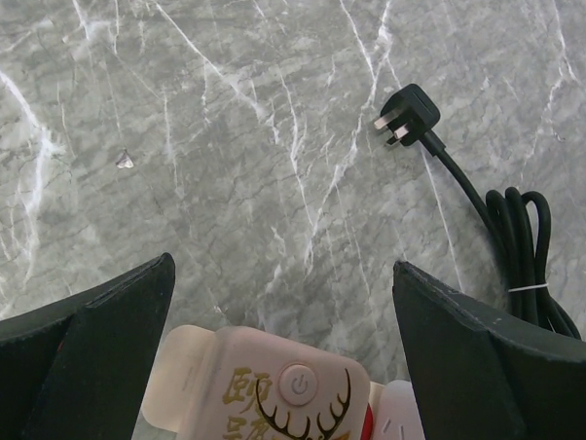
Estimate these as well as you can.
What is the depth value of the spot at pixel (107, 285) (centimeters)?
11.2
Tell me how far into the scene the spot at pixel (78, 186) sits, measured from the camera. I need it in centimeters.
21.3
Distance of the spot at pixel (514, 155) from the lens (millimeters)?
321
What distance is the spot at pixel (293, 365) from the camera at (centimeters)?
12.8
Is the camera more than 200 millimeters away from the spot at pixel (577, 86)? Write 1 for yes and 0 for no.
1
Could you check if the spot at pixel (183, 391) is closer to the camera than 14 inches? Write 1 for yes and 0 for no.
1
